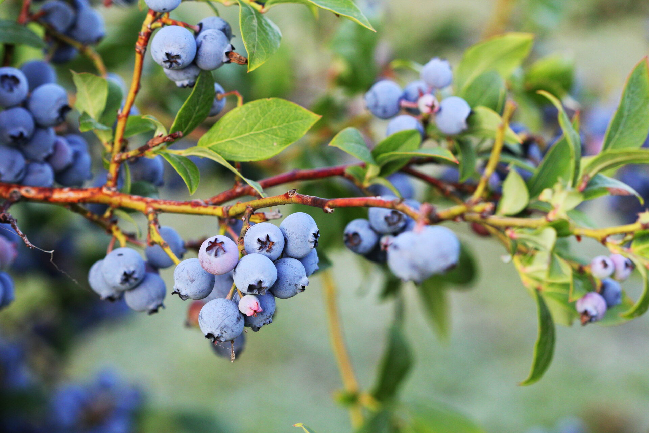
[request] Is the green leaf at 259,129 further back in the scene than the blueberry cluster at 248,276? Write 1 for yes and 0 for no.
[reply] 1
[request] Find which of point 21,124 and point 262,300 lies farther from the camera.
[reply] Point 21,124
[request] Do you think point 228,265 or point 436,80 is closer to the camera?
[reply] Point 228,265
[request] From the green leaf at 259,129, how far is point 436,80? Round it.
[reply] 9 cm
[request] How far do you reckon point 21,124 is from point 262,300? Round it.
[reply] 12 cm
